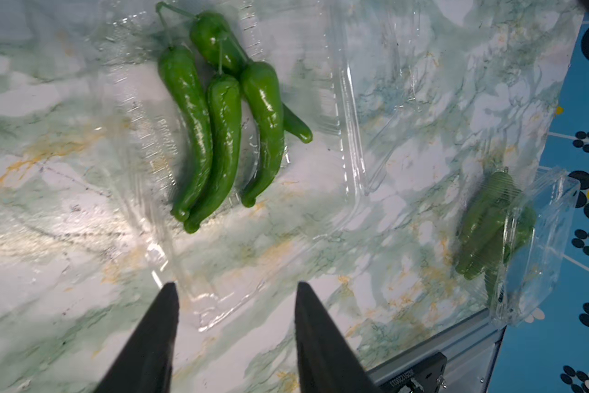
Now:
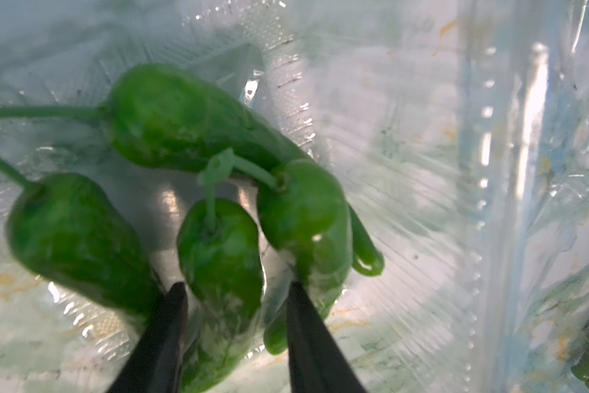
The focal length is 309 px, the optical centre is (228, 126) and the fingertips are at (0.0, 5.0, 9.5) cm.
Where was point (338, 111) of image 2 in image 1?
[274, 47]
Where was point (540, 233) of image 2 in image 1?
[403, 146]
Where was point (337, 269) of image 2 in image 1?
[275, 113]
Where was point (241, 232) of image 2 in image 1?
[232, 82]
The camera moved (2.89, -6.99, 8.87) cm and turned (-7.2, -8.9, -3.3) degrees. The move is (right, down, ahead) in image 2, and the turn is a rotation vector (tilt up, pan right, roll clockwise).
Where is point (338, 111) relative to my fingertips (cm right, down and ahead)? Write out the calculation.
Same point in image 1: (274, 47)
Lens distortion: small, but non-square pixels can throw off triangulation
Estimated depth: about 11.1 cm
Right of the camera = (x - centre x) * depth / focal length = (338 - 228) * 11.1 / 309 = 4.0 cm
Down from the camera = (y - centre y) * depth / focal length = (111 - 126) * 11.1 / 309 = -0.5 cm
Offset = (right, down, depth) - fingertips = (4.0, -0.5, 11.1) - (0.0, 5.0, 9.5) = (4.0, -5.5, 1.6) cm
Between the fingers? no
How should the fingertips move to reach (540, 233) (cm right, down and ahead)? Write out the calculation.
Same point in image 1: (403, 146)
Lens distortion: small
With the camera's turn undone = (403, 146) rotated by (7.2, 8.9, 3.3) degrees = (472, 120)
Disparity in y = 120 - 233 = -113 px
Pixels from centre = 120 - 126 = -6 px
Depth = (focal length * move down - pixels from centre * move ahead) / disparity = (309 * (-6.99) - (-6) * 8.87) / (-113) = (-2159.91 - (-53.22)) / (-113) = -2106.69 / (-113) = 18.6 cm
Right of the camera: about 18.8 cm
Down from the camera: about 6.1 cm
Offset = (right, down, depth) - fingertips = (18.8, 6.1, 18.6) - (0.0, 5.0, 9.5) = (18.8, 1.1, 9.1) cm
Between the fingers? no
